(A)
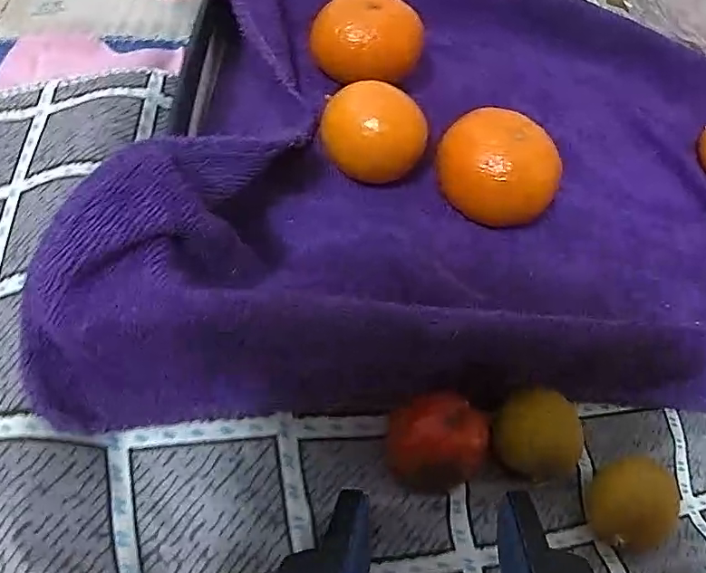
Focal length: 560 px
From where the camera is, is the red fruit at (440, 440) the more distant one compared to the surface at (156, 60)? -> no
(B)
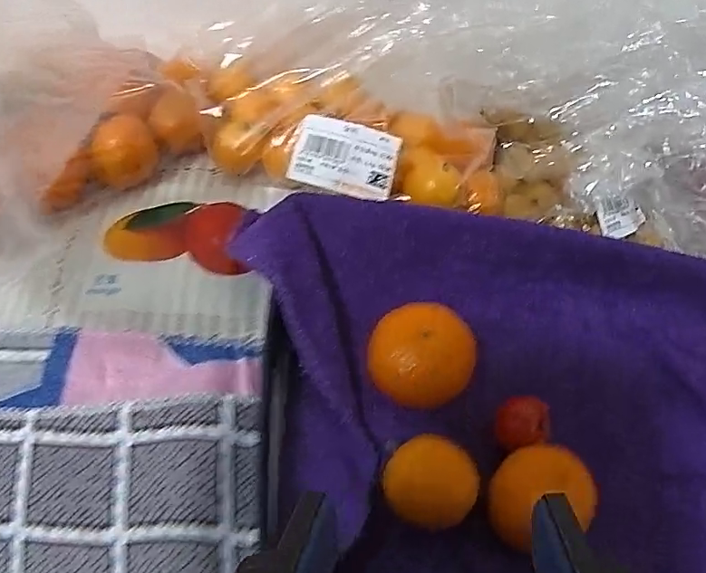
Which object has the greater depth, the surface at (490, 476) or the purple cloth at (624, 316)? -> the purple cloth at (624, 316)
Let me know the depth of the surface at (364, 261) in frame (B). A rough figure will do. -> 248 mm
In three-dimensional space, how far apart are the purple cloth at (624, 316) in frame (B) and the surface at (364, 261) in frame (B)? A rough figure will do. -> 144 mm
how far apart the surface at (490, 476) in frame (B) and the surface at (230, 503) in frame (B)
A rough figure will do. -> 100 mm
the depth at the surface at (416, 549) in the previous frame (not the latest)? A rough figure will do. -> 122 mm
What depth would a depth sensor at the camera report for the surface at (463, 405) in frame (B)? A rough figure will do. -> 223 mm
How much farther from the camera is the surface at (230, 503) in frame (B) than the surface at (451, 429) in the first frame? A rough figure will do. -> 61 mm
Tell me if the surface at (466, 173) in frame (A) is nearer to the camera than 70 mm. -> no
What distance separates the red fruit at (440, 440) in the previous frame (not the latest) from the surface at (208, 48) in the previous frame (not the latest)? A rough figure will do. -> 145 mm
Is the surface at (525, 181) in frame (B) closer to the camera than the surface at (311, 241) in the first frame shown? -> no
